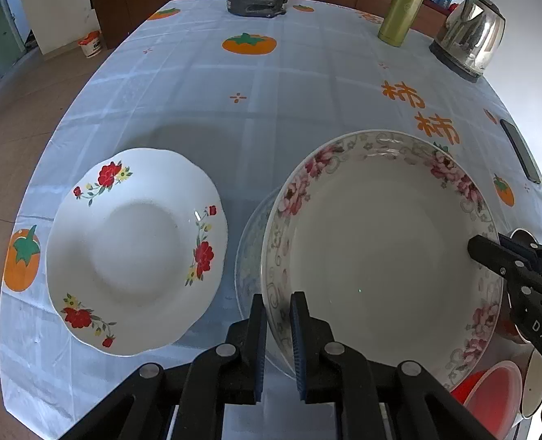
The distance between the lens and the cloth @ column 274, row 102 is 28.4 cm.
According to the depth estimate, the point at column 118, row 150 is 24.4 cm from the camera.
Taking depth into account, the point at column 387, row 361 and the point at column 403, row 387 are 9.7 cm apart.
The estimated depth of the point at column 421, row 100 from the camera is 32.5 cm.
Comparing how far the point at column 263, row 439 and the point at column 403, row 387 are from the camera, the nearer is the point at column 403, row 387.
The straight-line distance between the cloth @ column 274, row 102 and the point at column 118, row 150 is 19.4 cm.
